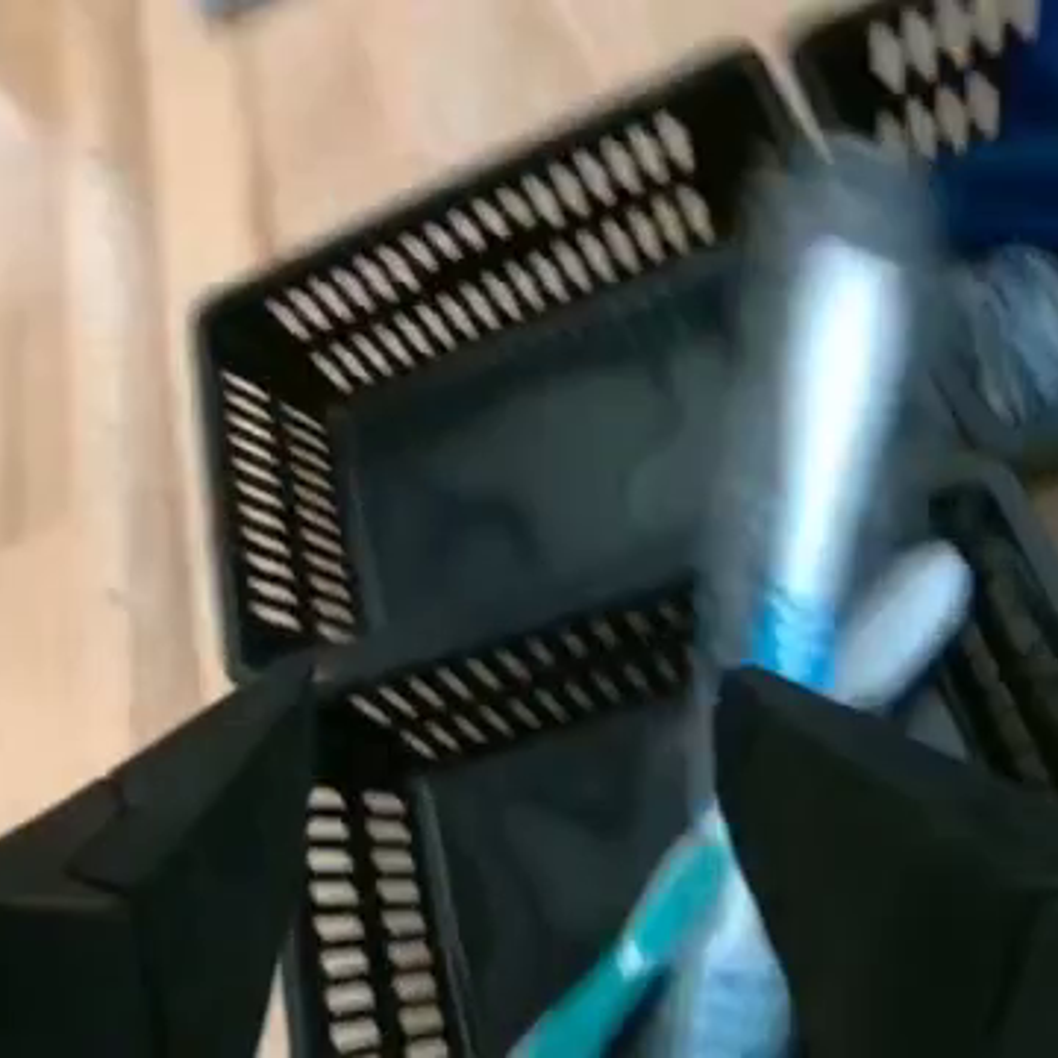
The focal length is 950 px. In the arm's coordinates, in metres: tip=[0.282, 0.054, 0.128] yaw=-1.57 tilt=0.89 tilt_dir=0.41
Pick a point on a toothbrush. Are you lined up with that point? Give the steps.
Toothbrush: at (809, 559)
Where the gripper would land if lowered straight down: (708, 830)
Error right in the picture ≈ 0.032 m
Error up in the picture ≈ 0.037 m
Picture right, in the arm's axes = (cos(yaw), sin(yaw)) = (cos(-1.57), sin(-1.57)) = (0.001, -1.000)
Picture up, in the arm's axes = (-sin(yaw), cos(yaw)) = (1.000, 0.001)
Move = error right · picture right + error up · picture up = 0.032 · (0.001, -1.000) + 0.037 · (1.000, 0.001) = (0.037, -0.032) m
New position = tip + move = (0.282, 0.054) + (0.037, -0.032) = (0.319, 0.022) m
Distance to move = √(0.037² + (-0.032)²) = 0.049 m
Lined up (within 0.02 m)? 0.049 ≥ 0.02, so no
